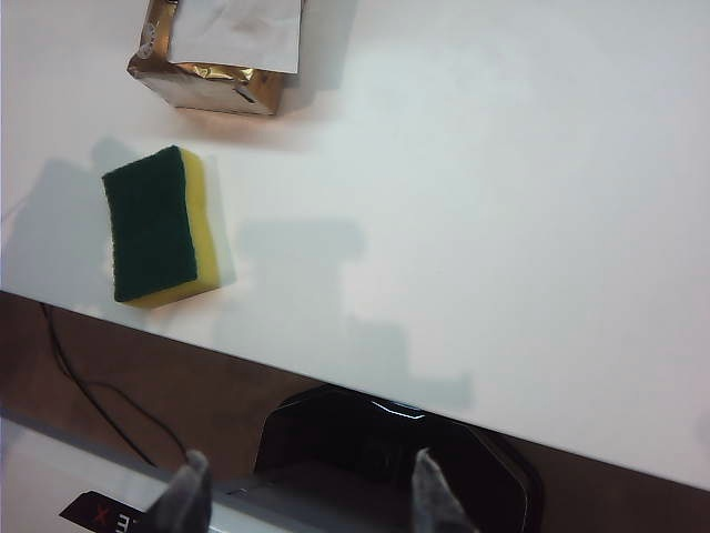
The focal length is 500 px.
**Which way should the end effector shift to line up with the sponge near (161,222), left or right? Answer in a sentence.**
The sponge near (161,222) is positioned to the gripper's left.

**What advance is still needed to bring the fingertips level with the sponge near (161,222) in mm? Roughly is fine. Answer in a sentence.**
Counting only the direction the gripper points, the sponge near (161,222) is ahead of the jaw tips by 262 millimetres.

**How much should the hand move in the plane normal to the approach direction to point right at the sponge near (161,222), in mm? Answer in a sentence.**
The alignment correction needed for the sponge near (161,222) in the gripper's own frame is 141 millimetres left and 83 millimetres down.

